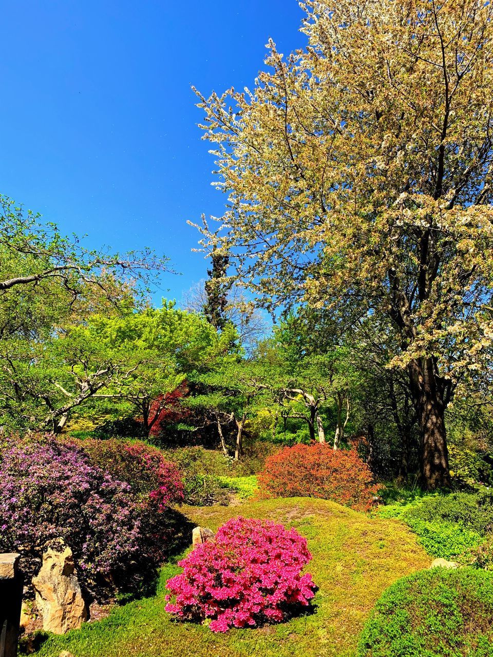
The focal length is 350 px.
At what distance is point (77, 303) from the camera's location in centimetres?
2484

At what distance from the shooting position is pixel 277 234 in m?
9.66

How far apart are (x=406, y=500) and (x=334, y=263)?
6.98m

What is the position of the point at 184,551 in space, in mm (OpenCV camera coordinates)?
(-1355, 4844, 7523)

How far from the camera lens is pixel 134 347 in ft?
54.1

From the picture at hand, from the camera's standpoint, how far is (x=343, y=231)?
318 inches

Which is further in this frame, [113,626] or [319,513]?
[319,513]

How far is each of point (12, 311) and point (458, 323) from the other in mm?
19082

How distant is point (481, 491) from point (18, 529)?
11046 mm

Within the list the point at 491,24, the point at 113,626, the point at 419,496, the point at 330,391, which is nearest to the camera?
the point at 113,626

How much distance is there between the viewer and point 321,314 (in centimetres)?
1080

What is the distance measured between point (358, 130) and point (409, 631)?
1005 centimetres

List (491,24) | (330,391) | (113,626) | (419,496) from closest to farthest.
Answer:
1. (113,626)
2. (491,24)
3. (419,496)
4. (330,391)

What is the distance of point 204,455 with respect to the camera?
16781 millimetres

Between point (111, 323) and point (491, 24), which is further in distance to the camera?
point (111, 323)

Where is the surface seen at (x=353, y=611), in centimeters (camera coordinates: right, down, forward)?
(149, 394, 483)

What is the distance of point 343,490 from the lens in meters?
10.4

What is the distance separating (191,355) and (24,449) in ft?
45.6

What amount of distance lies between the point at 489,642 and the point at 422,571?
118 cm

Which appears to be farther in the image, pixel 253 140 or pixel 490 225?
pixel 253 140

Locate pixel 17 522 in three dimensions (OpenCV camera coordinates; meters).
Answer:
(-3.39, 2.87, 5.13)

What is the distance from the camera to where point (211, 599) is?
16.0ft

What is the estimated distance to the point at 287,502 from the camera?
9875 mm
